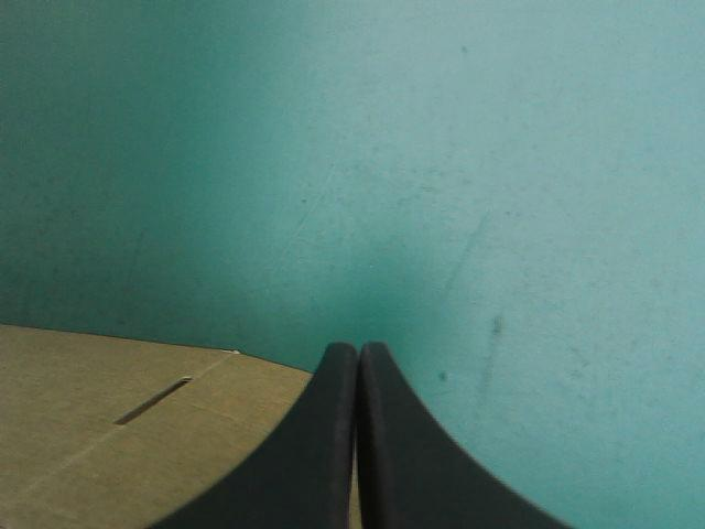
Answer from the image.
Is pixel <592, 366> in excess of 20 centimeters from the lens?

yes

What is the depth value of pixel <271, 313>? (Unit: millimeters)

290 millimeters

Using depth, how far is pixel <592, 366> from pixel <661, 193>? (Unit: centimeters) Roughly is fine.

10 centimeters

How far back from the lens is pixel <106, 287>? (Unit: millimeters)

295 millimeters

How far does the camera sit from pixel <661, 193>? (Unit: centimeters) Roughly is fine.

28 centimeters

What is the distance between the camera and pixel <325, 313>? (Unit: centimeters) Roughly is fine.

29 centimeters

